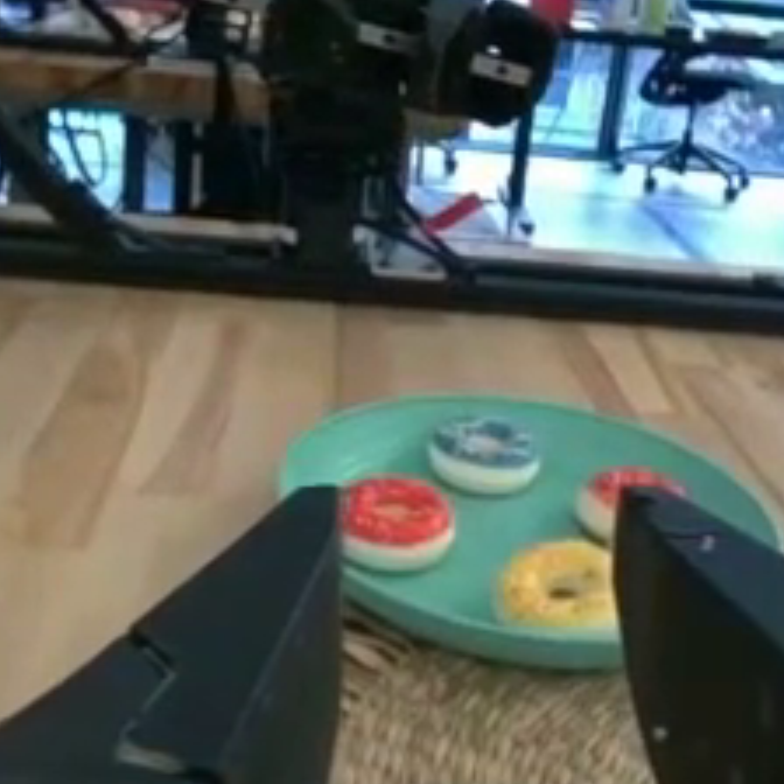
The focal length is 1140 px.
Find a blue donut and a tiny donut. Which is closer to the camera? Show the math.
Blue donut: pixel (481, 442), depth ≈ 50.4 cm
Tiny donut: pixel (558, 582), depth ≈ 40.0 cm
Comparison: 40.0 < 50.4
Closer to the camera: tiny donut
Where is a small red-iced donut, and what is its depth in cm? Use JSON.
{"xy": [393, 505], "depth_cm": 44.5}
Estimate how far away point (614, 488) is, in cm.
46.9
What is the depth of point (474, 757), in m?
0.35
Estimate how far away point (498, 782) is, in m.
0.34
